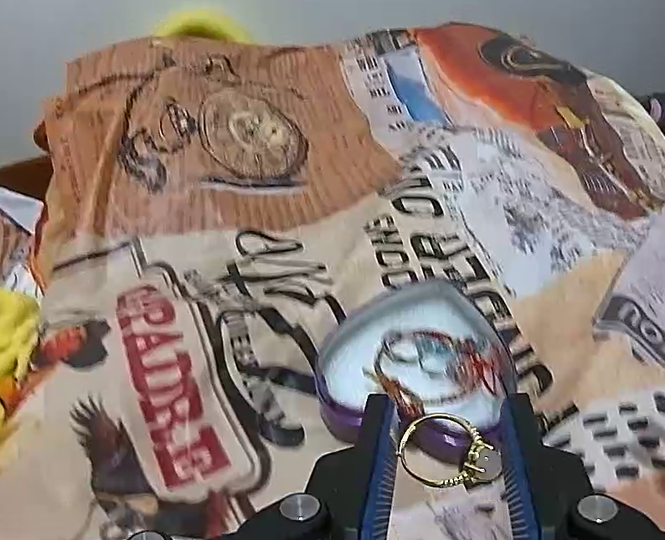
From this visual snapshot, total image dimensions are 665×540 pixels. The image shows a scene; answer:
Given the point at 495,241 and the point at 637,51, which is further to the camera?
the point at 637,51

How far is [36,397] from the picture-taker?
25.6 cm

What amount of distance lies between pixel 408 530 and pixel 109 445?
156mm

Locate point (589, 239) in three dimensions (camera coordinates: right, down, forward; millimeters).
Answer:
(173, -22, 319)

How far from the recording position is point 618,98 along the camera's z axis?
62.5 centimetres

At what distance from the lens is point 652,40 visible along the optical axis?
4.882 ft

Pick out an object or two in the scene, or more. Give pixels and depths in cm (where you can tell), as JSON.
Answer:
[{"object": "gold ring", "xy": [448, 452]}, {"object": "purple-rimmed jewelry dish", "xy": [367, 350], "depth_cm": 26.4}]

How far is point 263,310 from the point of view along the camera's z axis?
317mm

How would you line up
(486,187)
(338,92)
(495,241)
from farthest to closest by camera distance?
(338,92)
(486,187)
(495,241)

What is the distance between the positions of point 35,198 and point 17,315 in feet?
1.450

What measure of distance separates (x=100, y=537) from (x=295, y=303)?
182 mm

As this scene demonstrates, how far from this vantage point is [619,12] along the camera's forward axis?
139.5 cm

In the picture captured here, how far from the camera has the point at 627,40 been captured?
4.856 ft

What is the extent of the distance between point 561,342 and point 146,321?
24.7 centimetres

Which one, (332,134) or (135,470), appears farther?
(332,134)

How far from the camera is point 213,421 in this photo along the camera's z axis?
0.264m

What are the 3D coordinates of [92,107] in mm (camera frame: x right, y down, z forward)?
(-264, -168, 489)

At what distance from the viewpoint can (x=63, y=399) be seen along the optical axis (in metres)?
0.254
